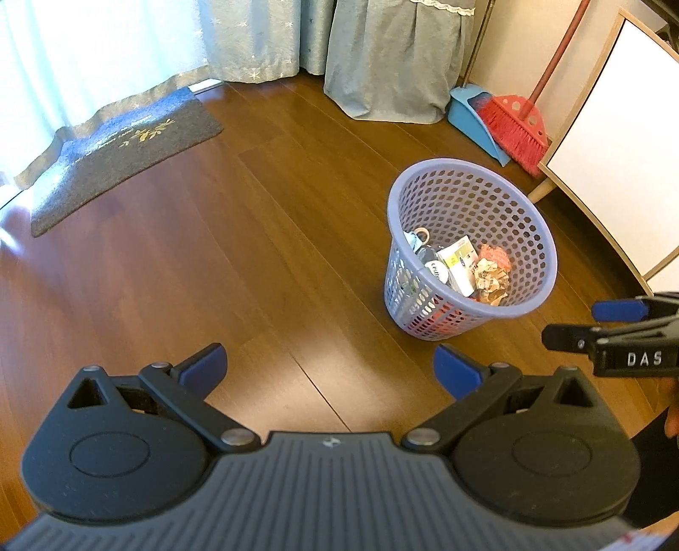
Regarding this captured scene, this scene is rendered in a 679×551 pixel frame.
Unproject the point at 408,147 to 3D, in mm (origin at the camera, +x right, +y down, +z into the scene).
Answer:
(164, -342, 736)

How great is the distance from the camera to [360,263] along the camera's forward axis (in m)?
0.559

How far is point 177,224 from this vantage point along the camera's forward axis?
0.552 m

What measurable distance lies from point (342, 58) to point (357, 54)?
52 mm

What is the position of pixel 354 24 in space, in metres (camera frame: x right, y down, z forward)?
(0.030, -0.617, 0.577)

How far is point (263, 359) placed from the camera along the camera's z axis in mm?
465

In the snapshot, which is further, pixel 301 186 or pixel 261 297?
pixel 301 186

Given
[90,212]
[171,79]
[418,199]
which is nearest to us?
[418,199]

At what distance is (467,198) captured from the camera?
1.487 feet

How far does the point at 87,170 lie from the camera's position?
0.583 m

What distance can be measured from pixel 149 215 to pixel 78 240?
0.601ft

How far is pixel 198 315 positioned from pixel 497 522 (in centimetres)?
51.2

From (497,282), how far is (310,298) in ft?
0.946

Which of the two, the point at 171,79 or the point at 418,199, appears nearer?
the point at 418,199

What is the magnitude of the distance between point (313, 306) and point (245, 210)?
23.6cm

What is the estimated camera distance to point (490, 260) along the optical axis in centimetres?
42.3

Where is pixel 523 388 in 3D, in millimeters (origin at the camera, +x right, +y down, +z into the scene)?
(55, 32, 83)

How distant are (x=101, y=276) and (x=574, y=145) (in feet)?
3.282

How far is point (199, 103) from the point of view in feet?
2.397

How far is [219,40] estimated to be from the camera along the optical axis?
622mm

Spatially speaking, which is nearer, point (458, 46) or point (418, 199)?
point (418, 199)

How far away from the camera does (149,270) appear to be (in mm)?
503

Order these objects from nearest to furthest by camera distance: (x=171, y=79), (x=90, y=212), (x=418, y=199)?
(x=418, y=199) < (x=90, y=212) < (x=171, y=79)
